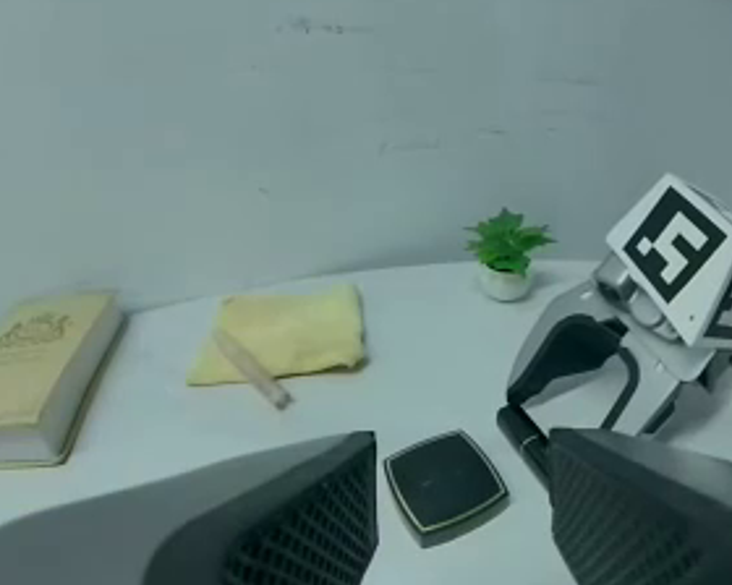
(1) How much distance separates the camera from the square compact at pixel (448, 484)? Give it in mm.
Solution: Maybe 240 millimeters.
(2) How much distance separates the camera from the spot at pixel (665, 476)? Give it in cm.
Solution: I'd estimate 5.5 centimeters.
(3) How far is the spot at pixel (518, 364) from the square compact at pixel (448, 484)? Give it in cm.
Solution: That's roughly 10.9 centimeters.
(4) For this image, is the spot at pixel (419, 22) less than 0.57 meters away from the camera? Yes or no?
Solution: Yes
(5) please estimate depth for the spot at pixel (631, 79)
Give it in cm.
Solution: Roughly 57.4 centimeters from the viewpoint.
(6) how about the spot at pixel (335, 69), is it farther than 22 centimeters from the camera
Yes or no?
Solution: Yes
